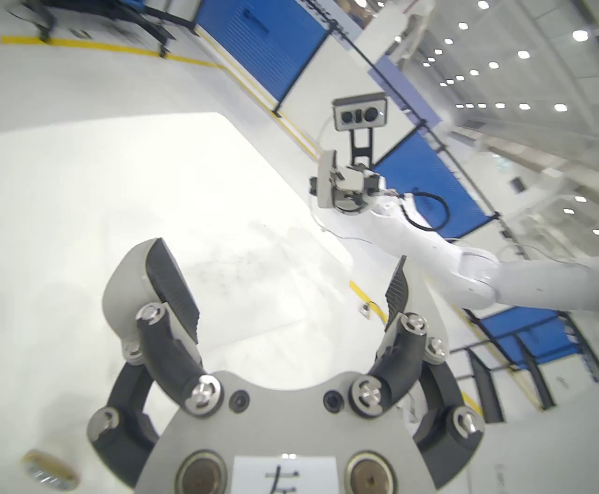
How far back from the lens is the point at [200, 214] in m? I'd say 0.39 meters.
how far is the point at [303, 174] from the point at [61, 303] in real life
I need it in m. Straight line: 2.46 meters.
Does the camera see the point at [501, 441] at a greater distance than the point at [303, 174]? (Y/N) N
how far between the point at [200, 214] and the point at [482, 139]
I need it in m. About 7.13 meters apart.
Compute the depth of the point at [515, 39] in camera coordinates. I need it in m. About 3.45 meters from the camera.
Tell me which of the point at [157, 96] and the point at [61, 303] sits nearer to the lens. That's the point at [61, 303].
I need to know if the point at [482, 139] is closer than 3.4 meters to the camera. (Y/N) N
